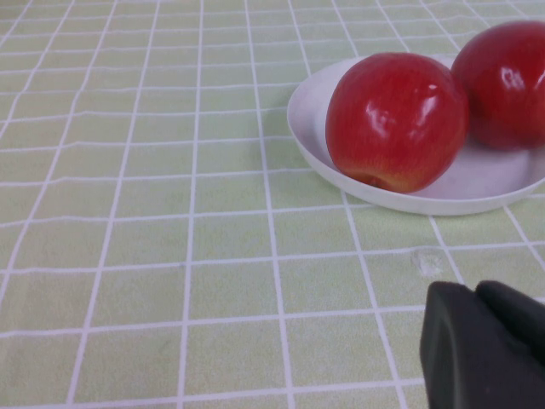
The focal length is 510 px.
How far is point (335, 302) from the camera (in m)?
0.265
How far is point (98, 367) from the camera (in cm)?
24.0
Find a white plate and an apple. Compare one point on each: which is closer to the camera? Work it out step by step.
White plate: at (485, 179), depth ≈ 33.3 cm
Apple: at (398, 117), depth ≈ 27.6 cm
Comparison: 27.6 < 33.3
Closer to the camera: apple
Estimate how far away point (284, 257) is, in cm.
28.9
